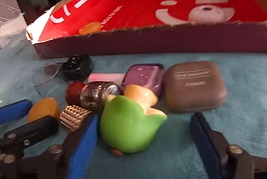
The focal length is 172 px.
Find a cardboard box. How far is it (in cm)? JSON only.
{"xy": [172, 45], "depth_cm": 18.0}
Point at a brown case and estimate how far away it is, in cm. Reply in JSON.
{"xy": [193, 87], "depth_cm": 12.5}
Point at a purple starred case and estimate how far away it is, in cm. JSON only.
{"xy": [145, 77], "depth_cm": 14.6}
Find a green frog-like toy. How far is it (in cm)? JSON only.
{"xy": [129, 126], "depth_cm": 10.1}
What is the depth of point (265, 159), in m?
0.063
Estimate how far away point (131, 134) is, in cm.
10.1
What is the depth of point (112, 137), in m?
0.103
